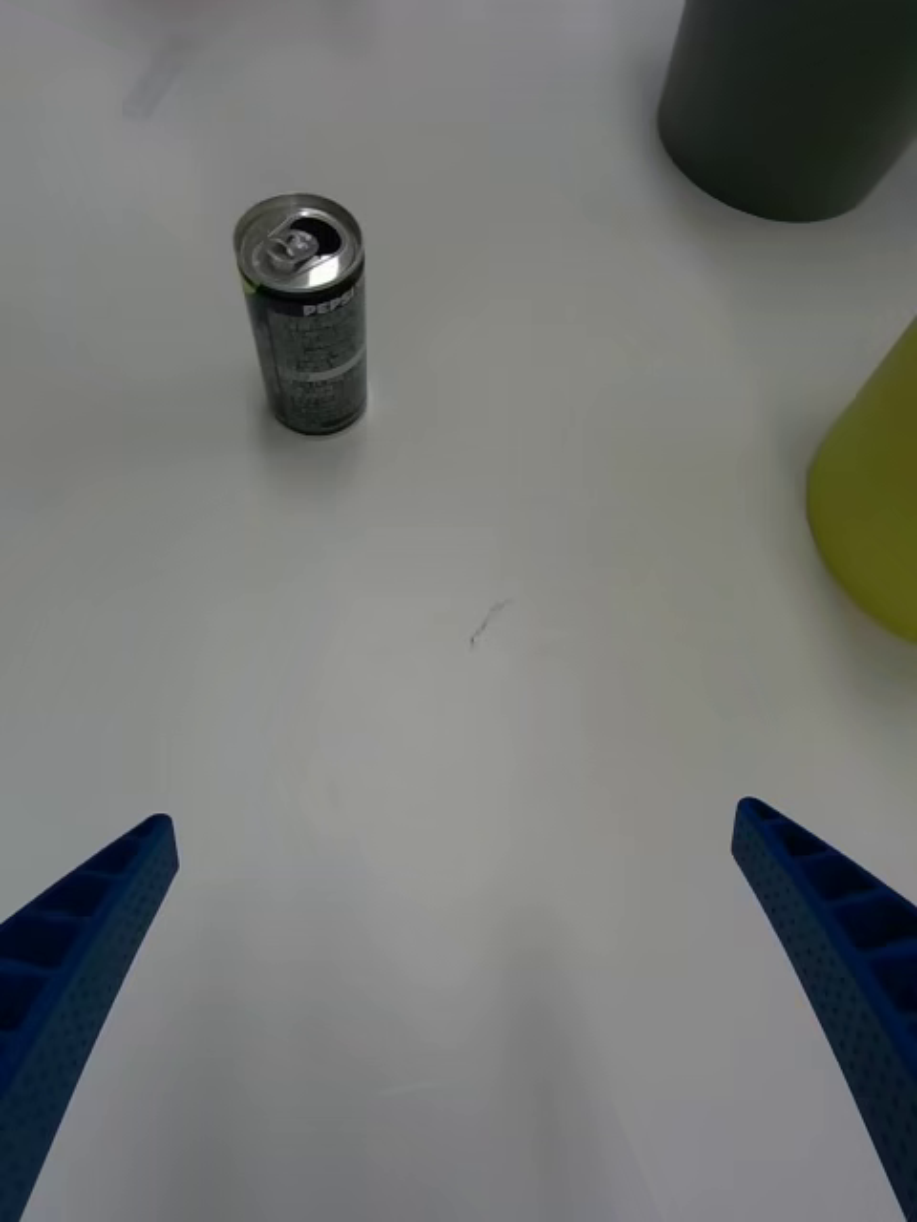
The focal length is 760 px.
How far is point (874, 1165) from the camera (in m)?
0.296
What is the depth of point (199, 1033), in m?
0.283
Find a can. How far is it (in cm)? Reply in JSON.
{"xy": [304, 287], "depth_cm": 29.3}
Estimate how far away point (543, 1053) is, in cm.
29.8
